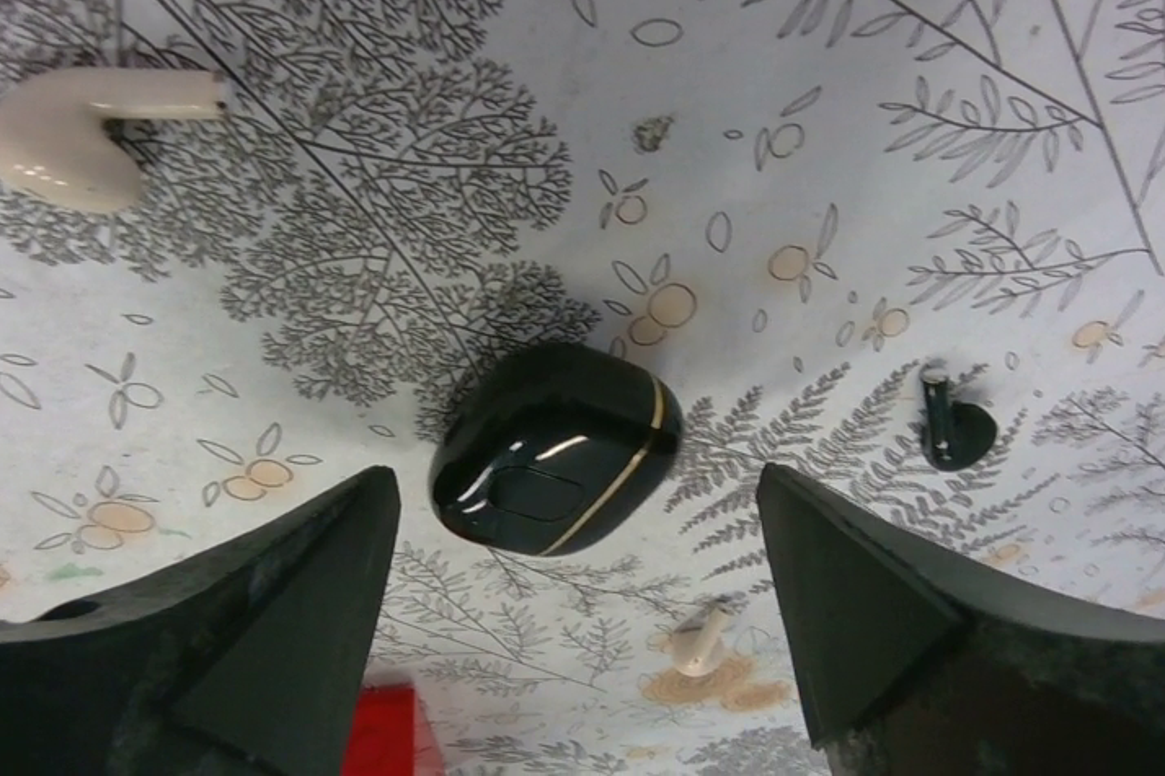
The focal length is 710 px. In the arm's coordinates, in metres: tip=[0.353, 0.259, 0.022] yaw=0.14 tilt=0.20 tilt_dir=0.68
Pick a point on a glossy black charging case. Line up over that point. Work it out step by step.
Glossy black charging case: pixel (562, 437)
Where the gripper would land: (577, 479)
Error right in the picture ≈ -0.003 m
Error up in the picture ≈ 0.020 m
Picture right, in the arm's axes = (cos(yaw), sin(yaw)) = (cos(0.14), sin(0.14)) = (0.990, 0.140)
Picture up, in the arm's axes = (-sin(yaw), cos(yaw)) = (-0.140, 0.990)
Move = error right × picture right + error up × picture up = -0.003 × (0.990, 0.140) + 0.020 × (-0.140, 0.990) = (-0.006, 0.019) m
Goal = tip + move = (0.353, 0.259) + (-0.006, 0.019) = (0.347, 0.278) m
Length of the move = √((-0.006)² + 0.019²) = 0.01992 m
Lined up before the move (within 0.02 m)? 0.01992 < 0.02, so yes
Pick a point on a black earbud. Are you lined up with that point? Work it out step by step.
Black earbud: pixel (961, 426)
Where the gripper would land: (577, 479)
Error right in the picture ≈ 0.098 m
Error up in the picture ≈ -0.012 m (measured in the arm's xy plane; from this camera angle, the point appears above the landing spot)
Picture right, in the arm's axes = (cos(yaw), sin(yaw)) = (cos(0.14), sin(0.14)) = (0.990, 0.140)
Picture up, in the arm's axes = (-sin(yaw), cos(yaw)) = (-0.140, 0.990)
Move = error right × picture right + error up × picture up = 0.098 × (0.990, 0.140) + (-0.012) × (-0.140, 0.990) = (0.099, 0.002) m
Goal = tip + move = (0.353, 0.259) + (0.099, 0.002) = (0.452, 0.261) m
Length of the move = √(0.099² + 0.002²) = 0.099 m
Lined up (within 0.02 m)? 0.099 ≥ 0.02, so no
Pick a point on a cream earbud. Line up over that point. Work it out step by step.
Cream earbud: pixel (53, 155)
Where the gripper would land: (577, 479)
Error right in the picture ≈ -0.068 m
Error up in the picture ≈ 0.075 m
Picture right, in the arm's axes = (cos(yaw), sin(yaw)) = (cos(0.14), sin(0.14)) = (0.990, 0.140)
Picture up, in the arm's axes = (-sin(yaw), cos(yaw)) = (-0.140, 0.990)
Move = error right × picture right + error up × picture up = -0.068 × (0.990, 0.140) + 0.075 × (-0.140, 0.990) = (-0.078, 0.065) m
Goal = tip + move = (0.353, 0.259) + (-0.078, 0.065) = (0.275, 0.324) m
Length of the move = √((-0.078)² + 0.065²) = 0.102 m
Lined up before the move (within 0.02 m)? 0.102 ≥ 0.02, so no
